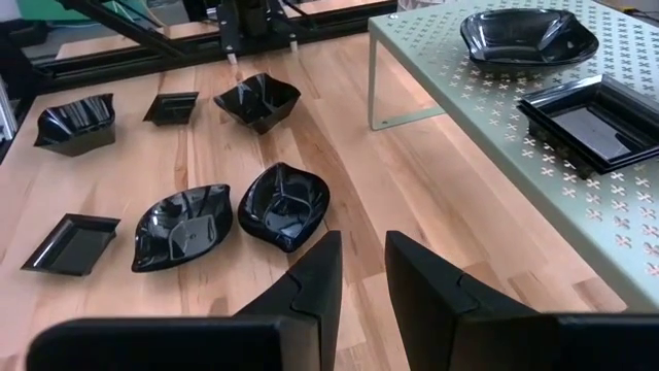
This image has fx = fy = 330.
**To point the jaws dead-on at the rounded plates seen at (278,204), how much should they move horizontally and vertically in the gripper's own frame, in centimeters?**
6.5 cm to the left, 7.7 cm down.

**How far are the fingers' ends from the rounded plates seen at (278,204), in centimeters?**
Around 22.7 cm.

